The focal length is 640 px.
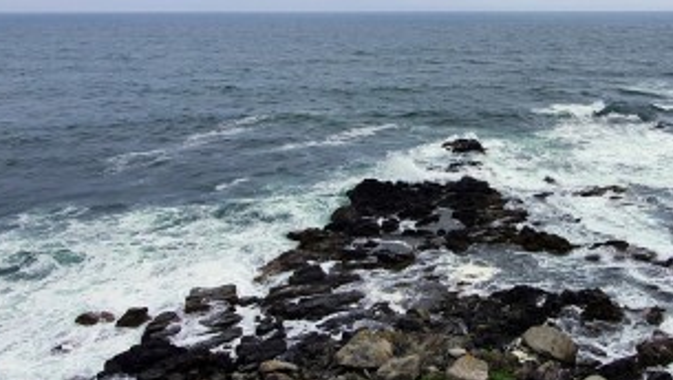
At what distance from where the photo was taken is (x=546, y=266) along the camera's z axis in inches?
837

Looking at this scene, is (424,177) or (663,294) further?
(424,177)

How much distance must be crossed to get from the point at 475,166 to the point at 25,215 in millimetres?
20267

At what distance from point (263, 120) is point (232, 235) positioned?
22.6m

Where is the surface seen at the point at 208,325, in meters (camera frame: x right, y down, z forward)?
(-3.47, 3.86, 19.82)

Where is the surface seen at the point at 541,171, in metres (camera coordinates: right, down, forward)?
(10.56, -0.94, 31.64)

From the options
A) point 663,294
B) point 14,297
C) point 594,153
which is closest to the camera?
point 663,294

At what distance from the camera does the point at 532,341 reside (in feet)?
53.4

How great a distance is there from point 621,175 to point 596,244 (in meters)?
9.28

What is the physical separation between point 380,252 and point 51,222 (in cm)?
1419

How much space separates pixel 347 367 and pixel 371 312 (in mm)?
3267

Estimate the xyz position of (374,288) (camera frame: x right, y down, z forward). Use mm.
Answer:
(1333, 3154, 21125)

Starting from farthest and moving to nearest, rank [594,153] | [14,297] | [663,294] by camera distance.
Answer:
[594,153], [14,297], [663,294]

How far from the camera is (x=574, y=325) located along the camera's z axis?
1745 cm

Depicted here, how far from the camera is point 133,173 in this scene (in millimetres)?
35568

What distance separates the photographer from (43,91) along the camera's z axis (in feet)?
214

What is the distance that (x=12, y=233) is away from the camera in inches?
1106

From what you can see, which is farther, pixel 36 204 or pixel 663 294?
pixel 36 204

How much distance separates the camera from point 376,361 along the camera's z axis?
16.4 meters

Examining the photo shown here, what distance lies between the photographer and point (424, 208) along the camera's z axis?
89.6 feet

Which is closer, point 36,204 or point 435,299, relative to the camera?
point 435,299

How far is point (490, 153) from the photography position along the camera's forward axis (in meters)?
35.4

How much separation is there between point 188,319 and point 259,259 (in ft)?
13.8
